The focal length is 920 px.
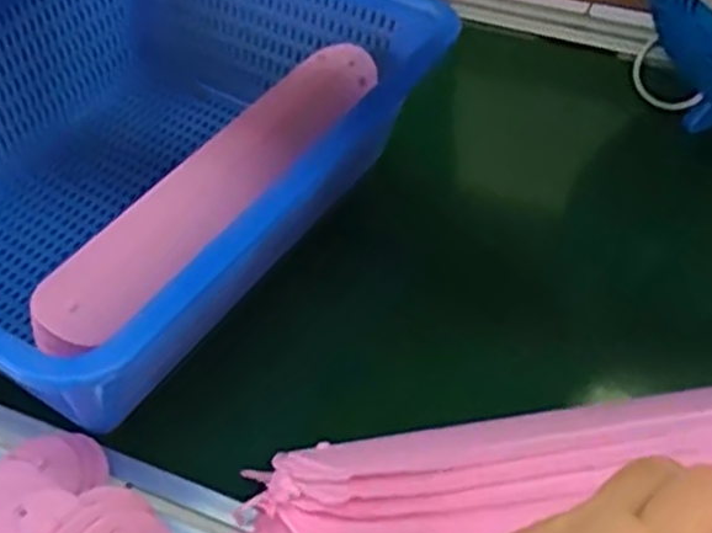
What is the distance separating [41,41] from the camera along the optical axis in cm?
66.5

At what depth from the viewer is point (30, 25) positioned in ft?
2.148

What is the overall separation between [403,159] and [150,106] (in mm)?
249

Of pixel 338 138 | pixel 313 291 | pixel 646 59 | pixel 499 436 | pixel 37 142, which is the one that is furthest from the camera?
pixel 313 291

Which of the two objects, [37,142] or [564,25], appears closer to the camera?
[37,142]

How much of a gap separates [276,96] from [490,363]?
1.463ft

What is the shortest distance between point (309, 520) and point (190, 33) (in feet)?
1.499

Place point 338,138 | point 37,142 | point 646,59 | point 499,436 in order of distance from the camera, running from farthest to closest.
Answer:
point 646,59 > point 37,142 > point 338,138 > point 499,436

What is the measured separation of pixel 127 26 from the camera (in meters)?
0.726

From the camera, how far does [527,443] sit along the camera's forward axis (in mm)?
467

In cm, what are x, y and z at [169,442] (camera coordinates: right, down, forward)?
(-18.3, 17.3, 88.4)

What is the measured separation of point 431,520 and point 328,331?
49.4 cm

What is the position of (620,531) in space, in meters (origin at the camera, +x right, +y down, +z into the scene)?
(0.080, 0.081, 0.288)

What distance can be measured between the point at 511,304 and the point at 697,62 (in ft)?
1.069

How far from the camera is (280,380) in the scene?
92.1cm

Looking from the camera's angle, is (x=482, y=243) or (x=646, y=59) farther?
(x=482, y=243)

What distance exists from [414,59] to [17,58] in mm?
284

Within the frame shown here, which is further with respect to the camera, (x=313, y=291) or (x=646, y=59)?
(x=313, y=291)

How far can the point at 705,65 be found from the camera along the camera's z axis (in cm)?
66.7

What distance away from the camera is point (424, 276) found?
0.925 m

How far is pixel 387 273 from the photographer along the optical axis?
0.918 m

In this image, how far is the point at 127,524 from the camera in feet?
1.417

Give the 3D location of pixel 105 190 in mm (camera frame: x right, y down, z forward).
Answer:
(-197, -60, 716)
